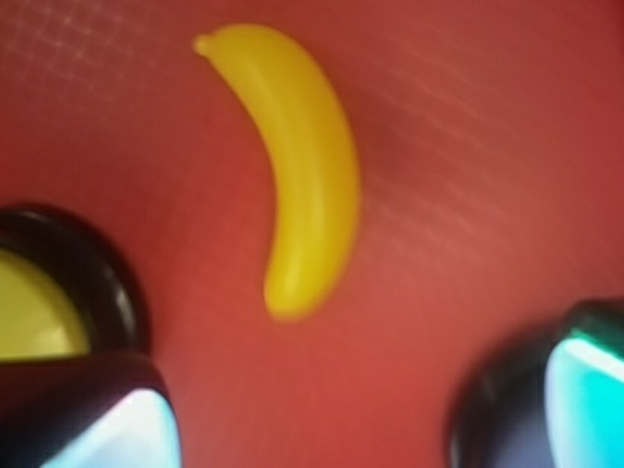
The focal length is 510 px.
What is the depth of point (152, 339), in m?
0.170
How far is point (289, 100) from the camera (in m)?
0.136
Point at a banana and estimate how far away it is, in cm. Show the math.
Location: (292, 105)
Opposite edges: (255, 25), (330, 293)
Size in the image = sqrt((330 - 255)**2 + (293 - 25)**2) = 278 px
Physical size ~ 8.0 cm
Depth = focal length * physical size / size in the image = 510 * 8.0 / 278 = 14.7 cm
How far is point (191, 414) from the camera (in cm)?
17.4
